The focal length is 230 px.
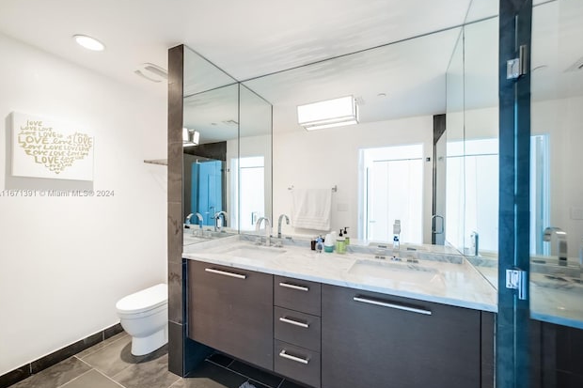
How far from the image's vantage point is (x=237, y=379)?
5.42 feet

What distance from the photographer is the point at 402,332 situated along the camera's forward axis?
42.3 inches

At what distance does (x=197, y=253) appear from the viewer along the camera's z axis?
1.75 m

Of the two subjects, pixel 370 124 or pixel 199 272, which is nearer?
pixel 199 272

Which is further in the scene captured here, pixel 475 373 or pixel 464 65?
pixel 464 65

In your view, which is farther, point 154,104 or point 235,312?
point 154,104

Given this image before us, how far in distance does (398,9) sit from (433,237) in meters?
1.54

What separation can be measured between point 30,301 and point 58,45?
184 cm

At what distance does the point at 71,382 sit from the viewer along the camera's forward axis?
1.60m

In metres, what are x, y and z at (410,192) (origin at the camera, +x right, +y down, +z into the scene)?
(0.98, -0.02, 1.87)

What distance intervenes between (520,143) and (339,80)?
54.0 inches

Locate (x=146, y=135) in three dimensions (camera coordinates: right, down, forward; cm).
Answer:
(-152, -61, 243)

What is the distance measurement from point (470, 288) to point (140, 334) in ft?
7.55

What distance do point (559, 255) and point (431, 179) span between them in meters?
0.94

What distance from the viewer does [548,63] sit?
35.9 inches

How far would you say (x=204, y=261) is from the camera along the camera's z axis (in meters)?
1.63

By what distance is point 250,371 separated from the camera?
1.73 m

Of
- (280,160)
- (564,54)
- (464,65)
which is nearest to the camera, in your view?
(564,54)

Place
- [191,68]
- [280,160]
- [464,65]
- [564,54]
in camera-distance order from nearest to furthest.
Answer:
[564,54] → [464,65] → [191,68] → [280,160]

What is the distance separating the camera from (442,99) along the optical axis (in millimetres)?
1772

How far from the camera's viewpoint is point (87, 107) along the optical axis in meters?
1.99

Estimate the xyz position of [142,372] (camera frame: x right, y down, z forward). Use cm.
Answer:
(-109, 131, 171)

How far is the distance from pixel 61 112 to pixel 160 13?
1225mm
